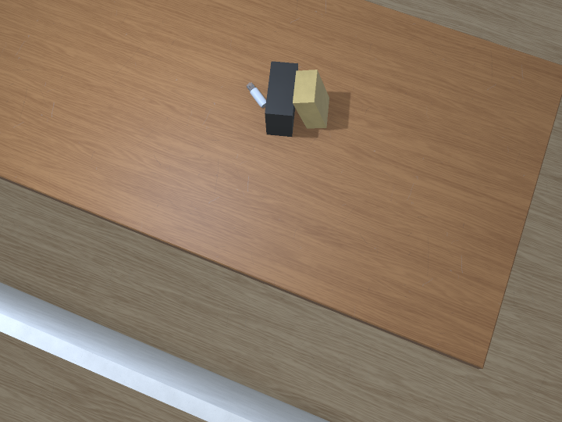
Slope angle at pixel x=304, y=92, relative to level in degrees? 16
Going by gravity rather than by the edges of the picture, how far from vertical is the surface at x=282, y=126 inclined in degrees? 0
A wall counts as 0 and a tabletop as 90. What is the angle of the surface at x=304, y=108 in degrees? 0
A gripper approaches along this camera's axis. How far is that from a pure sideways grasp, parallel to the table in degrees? 73
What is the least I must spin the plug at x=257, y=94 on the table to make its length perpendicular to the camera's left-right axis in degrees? 32
